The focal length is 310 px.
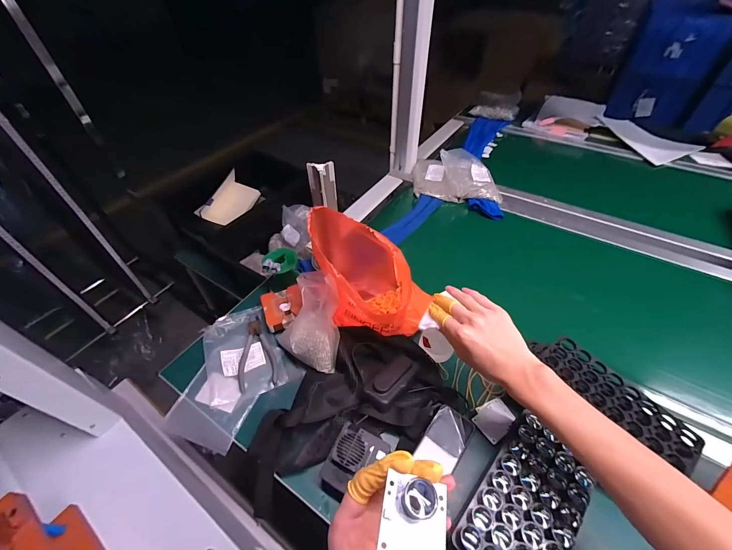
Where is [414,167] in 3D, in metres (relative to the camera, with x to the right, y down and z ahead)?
(0.152, -0.333, 0.970)

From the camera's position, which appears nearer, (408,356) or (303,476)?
(303,476)

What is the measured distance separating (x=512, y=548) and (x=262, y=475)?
1.036ft

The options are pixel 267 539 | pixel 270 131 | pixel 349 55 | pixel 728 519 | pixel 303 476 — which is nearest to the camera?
pixel 728 519

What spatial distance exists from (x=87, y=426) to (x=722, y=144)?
185.1 cm

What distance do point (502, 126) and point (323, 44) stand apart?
174.4 cm

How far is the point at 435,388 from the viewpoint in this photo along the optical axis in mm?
505

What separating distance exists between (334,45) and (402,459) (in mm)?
2692

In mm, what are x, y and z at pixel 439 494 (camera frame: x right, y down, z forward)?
(53, 157, 224)

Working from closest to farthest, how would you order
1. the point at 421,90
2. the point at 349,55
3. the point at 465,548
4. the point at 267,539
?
the point at 465,548 < the point at 267,539 < the point at 421,90 < the point at 349,55

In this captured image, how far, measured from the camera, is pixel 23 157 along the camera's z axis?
2.596 ft

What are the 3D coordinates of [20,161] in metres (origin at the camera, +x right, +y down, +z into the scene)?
(-0.879, -0.288, 0.794)

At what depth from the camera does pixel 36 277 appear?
0.90 meters

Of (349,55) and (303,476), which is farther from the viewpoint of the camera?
(349,55)

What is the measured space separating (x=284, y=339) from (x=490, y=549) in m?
0.40

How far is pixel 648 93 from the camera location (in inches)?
68.85

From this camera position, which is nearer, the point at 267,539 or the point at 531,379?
the point at 531,379

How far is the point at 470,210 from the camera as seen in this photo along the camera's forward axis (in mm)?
853

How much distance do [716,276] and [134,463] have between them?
1162 mm

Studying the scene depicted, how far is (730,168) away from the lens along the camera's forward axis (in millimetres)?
946

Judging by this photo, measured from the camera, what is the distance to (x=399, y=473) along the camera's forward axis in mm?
227

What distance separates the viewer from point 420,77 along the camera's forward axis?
0.79 metres

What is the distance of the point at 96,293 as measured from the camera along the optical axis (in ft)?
4.37
